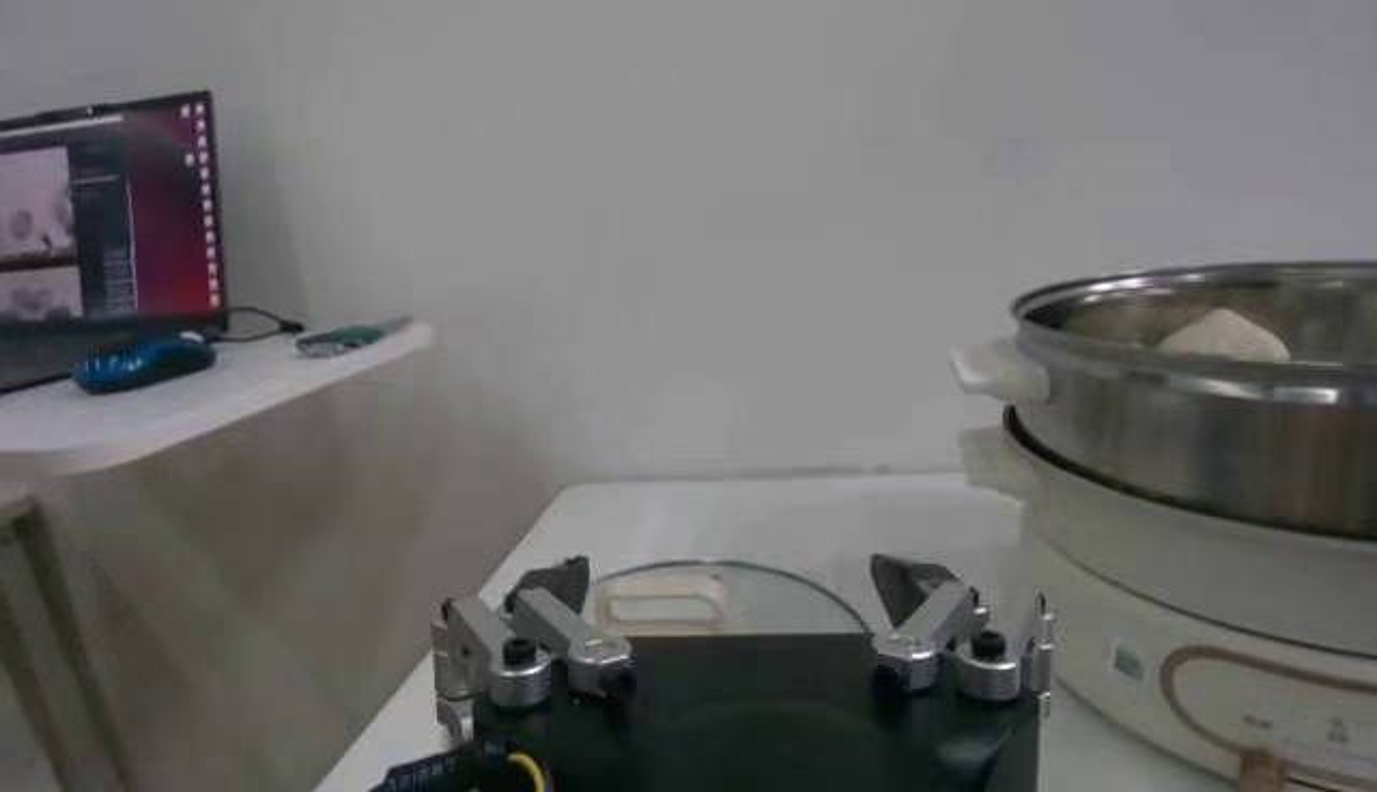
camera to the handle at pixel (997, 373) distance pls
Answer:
about 39.0 centimeters
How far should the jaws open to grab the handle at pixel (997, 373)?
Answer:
about 4.7 centimeters
